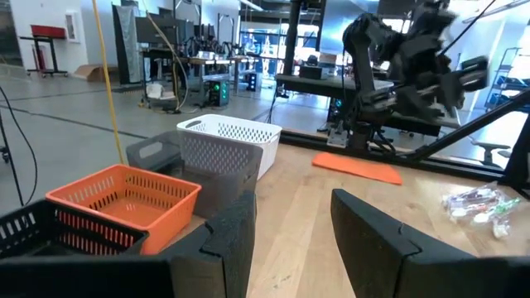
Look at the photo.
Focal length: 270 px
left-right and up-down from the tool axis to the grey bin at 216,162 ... left: 11.0 cm, then down: 14.2 cm
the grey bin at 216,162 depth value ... 52.1 cm
